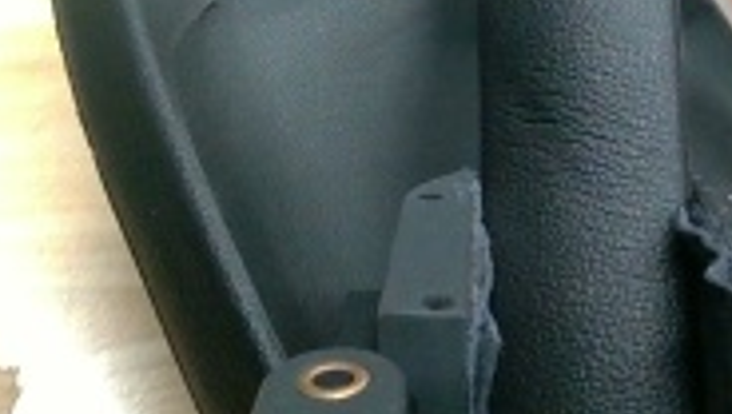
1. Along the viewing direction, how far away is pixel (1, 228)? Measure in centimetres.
about 18.2 cm
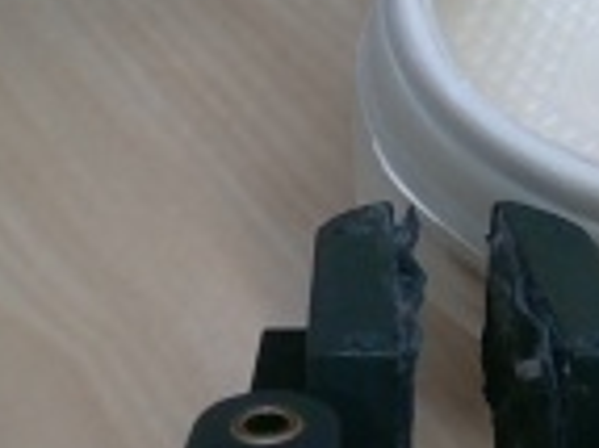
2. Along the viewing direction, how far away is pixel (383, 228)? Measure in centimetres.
about 9.7 cm
